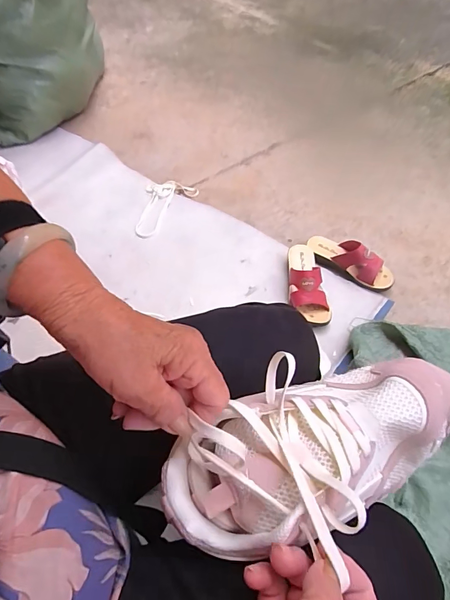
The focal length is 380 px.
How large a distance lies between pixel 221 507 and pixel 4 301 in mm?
193

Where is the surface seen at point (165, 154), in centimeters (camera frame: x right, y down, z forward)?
(-19.4, -47.5, 130.9)

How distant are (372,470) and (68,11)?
1658 millimetres

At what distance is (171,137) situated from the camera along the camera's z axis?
4.437ft

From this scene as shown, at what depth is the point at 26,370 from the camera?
359mm

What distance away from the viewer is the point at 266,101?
1.37m

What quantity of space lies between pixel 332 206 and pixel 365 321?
1.226ft

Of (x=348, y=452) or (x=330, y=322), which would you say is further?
(x=330, y=322)

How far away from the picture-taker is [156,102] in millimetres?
1562

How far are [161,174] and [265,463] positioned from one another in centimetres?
114.5

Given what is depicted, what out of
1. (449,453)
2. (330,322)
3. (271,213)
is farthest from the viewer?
(271,213)

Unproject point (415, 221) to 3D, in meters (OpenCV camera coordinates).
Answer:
(0.522, -0.213, 1.047)

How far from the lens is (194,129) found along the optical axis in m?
1.38

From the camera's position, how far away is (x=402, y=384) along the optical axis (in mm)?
280

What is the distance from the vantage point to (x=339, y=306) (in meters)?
0.88

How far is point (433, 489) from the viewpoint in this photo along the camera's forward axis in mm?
638

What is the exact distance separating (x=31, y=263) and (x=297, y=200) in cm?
95.7

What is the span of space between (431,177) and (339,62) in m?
0.76

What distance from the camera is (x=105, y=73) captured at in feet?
5.43

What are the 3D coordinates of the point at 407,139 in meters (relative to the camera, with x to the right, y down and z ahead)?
(0.617, -0.536, 1.307)

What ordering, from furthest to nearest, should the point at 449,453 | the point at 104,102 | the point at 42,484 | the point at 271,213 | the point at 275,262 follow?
the point at 104,102, the point at 271,213, the point at 275,262, the point at 449,453, the point at 42,484

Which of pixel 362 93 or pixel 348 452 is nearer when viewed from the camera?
pixel 348 452
